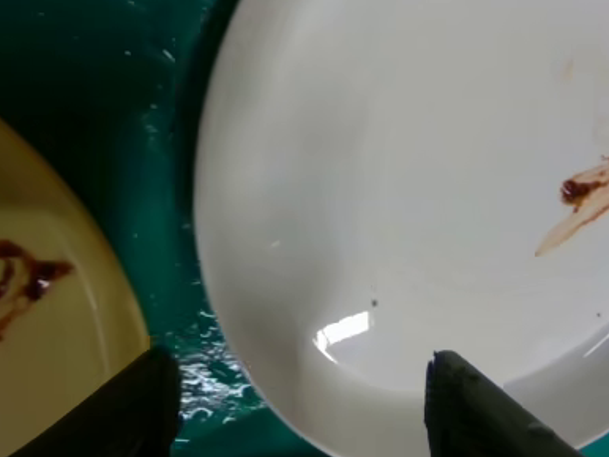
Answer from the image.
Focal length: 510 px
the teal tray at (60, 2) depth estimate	0.110 m.
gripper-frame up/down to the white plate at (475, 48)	Up: 0.047 m.
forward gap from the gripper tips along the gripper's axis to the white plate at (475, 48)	0.070 m.
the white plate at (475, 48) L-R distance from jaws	Right: 0.047 m.
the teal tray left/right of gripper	Left.
